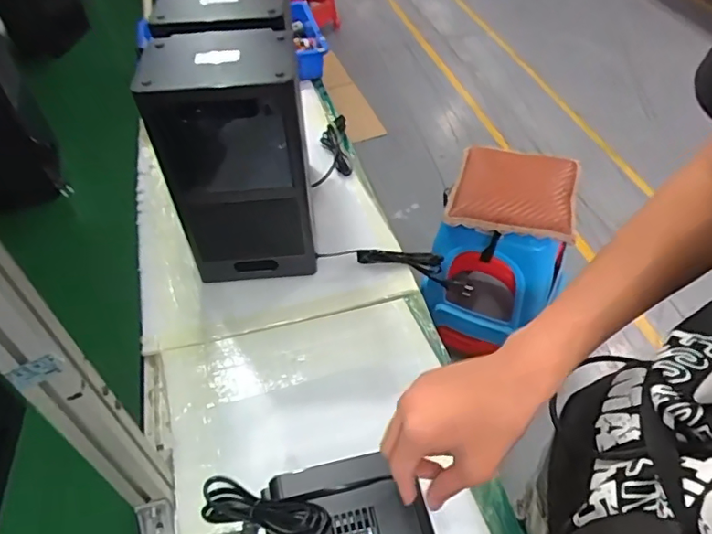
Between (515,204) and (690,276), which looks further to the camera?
(515,204)

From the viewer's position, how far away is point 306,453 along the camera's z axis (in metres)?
0.714

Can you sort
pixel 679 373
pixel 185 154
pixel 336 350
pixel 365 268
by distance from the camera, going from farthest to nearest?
pixel 365 268 → pixel 336 350 → pixel 185 154 → pixel 679 373

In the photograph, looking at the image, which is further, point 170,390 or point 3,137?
point 3,137

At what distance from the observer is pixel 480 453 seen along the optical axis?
1.253 ft

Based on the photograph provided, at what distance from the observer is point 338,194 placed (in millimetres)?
1029

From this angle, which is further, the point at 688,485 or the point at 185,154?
the point at 185,154

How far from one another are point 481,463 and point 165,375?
54.6 centimetres

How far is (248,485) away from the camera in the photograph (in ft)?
2.235

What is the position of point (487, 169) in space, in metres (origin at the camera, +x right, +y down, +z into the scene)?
(0.320, -0.237, 1.328)

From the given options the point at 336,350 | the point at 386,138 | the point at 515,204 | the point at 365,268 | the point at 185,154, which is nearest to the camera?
the point at 185,154

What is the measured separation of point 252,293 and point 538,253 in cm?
73.7

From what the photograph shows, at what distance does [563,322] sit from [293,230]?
0.520 meters

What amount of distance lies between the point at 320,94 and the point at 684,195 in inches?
41.07

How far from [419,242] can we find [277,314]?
1348 millimetres

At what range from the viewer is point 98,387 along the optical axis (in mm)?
509

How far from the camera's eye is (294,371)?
789 mm

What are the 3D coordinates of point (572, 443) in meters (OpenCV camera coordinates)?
(0.172, 0.140, 0.433)

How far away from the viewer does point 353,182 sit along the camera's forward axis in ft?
3.458

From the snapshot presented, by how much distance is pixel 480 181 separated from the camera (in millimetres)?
1308

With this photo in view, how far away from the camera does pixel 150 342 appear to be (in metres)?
0.816

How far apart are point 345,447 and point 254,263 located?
32.4 cm

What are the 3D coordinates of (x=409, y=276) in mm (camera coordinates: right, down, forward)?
(89, 16, 897)
